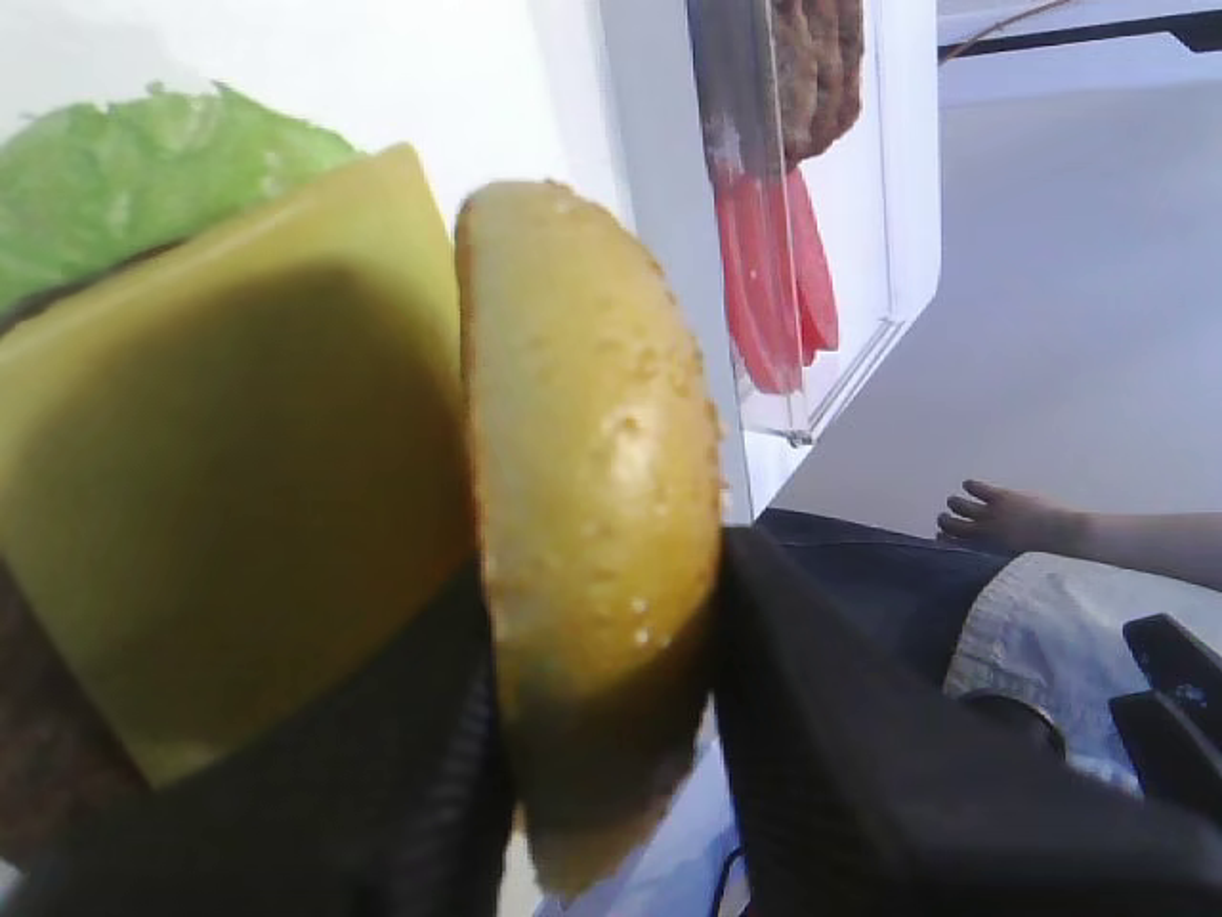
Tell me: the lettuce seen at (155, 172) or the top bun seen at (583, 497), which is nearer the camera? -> The top bun
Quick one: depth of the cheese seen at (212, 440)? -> 0.120 meters
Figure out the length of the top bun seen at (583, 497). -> 0.078 meters
